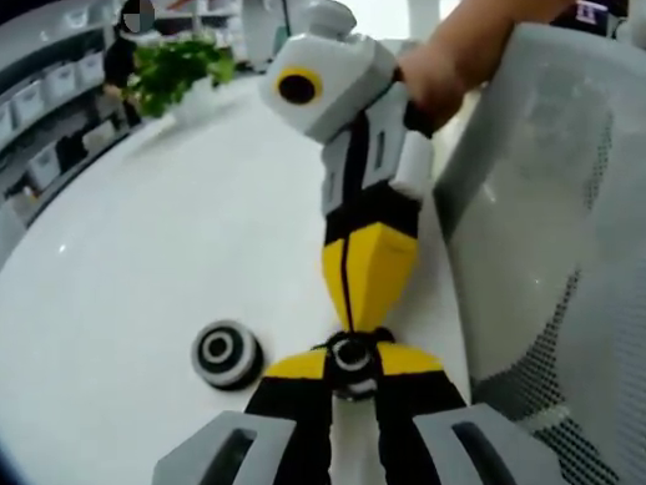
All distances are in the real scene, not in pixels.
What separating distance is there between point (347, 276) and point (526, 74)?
0.21m

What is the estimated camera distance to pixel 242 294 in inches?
7.39

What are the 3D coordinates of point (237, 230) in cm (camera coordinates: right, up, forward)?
(-8.2, 1.1, 24.6)

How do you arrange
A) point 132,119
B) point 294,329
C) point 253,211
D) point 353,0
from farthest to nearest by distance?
1. point 353,0
2. point 132,119
3. point 253,211
4. point 294,329

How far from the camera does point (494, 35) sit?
0.456ft

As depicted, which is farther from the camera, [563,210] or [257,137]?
[257,137]

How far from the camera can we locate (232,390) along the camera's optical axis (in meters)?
0.13

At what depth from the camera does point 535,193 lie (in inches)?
5.71

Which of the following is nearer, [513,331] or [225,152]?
[513,331]

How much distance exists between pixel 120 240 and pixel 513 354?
0.43 metres

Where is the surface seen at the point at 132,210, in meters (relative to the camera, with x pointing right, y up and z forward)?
(-0.296, 0.045, 0.332)

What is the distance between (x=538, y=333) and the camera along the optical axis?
123 millimetres

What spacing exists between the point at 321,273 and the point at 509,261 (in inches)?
5.65

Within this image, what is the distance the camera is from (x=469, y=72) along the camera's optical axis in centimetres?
16.9

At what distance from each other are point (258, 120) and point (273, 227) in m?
0.40

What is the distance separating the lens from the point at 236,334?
0.14m

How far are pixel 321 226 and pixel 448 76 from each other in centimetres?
16.9

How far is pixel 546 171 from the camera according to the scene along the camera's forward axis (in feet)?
0.44

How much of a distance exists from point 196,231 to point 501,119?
0.31m

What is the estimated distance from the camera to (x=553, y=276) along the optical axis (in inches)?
4.84

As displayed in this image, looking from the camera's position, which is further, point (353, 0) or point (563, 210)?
point (353, 0)

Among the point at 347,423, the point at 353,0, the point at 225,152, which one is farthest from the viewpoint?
the point at 353,0

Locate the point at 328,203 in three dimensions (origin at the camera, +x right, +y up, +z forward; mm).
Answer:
(3, 23, 160)
